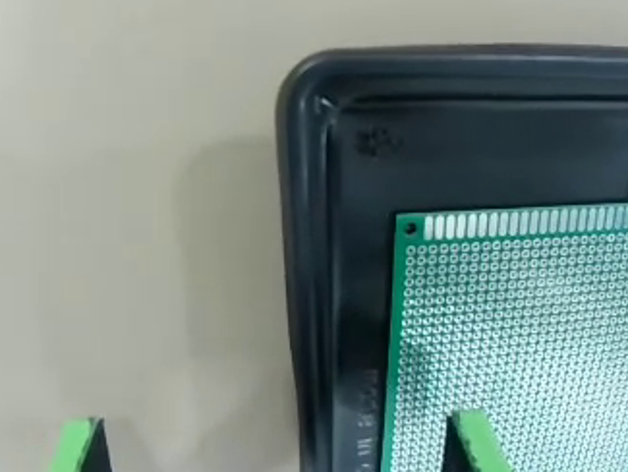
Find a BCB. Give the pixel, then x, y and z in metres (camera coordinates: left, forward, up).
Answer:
(538, 368), at (-0.057, 0.169, -0.034)

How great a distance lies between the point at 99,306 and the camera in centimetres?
14.7

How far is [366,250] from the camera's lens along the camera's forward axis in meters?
0.15

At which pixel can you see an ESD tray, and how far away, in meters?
(315, 331), 0.119 meters

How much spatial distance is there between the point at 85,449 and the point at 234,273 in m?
0.05

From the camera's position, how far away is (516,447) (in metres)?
0.18

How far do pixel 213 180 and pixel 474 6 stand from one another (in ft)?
0.21

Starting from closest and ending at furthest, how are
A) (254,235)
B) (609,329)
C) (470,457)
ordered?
(470,457)
(254,235)
(609,329)

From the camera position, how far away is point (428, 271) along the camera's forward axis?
153mm

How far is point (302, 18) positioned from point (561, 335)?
99mm

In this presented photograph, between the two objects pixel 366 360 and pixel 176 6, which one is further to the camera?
pixel 366 360

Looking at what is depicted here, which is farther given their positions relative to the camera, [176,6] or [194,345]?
[194,345]

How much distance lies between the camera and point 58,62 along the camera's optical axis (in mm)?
127

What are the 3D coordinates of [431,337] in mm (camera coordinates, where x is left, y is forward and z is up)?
(-28, 160, -24)

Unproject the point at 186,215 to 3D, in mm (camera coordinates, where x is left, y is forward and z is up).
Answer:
(26, 142, 4)

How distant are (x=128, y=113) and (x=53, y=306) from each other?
47 mm

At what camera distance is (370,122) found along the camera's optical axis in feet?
0.45

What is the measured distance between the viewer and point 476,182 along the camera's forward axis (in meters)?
0.15

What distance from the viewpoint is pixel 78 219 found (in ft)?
0.46
